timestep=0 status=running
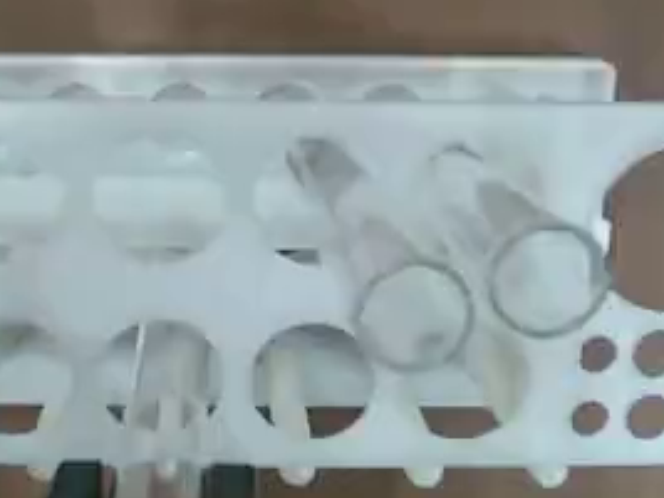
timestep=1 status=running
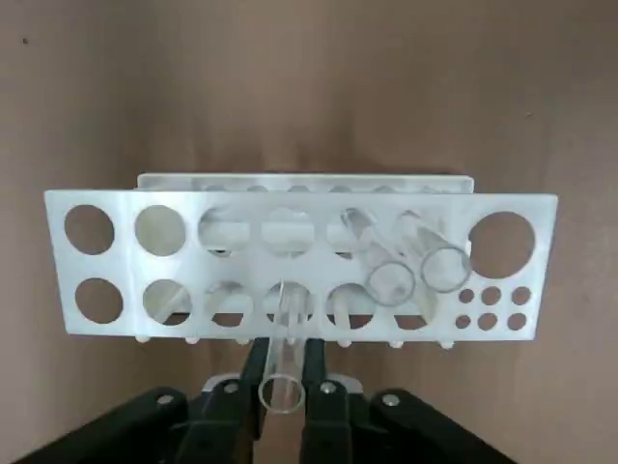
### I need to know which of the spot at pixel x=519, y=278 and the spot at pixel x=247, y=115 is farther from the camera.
the spot at pixel x=247, y=115

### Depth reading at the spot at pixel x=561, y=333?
about 27.7 cm

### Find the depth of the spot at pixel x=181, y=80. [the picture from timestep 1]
about 24.0 cm

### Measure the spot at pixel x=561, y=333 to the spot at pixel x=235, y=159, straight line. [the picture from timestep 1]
about 27.0 cm

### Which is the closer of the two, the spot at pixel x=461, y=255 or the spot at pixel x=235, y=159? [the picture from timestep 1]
the spot at pixel x=461, y=255

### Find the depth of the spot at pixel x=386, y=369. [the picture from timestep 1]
about 28.8 cm

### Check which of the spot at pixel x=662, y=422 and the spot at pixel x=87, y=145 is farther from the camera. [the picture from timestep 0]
the spot at pixel x=662, y=422

